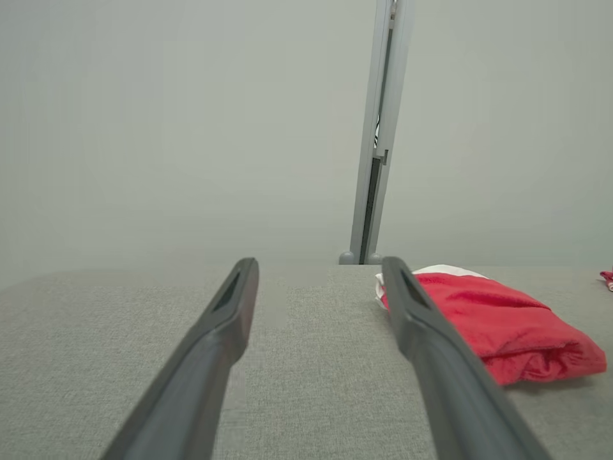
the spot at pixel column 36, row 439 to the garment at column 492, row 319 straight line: 36.0 centimeters.
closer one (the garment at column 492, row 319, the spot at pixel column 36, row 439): The spot at pixel column 36, row 439.
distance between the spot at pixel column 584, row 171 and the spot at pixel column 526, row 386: 79.0 centimeters.
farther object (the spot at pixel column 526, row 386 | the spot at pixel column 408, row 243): The spot at pixel column 408, row 243.
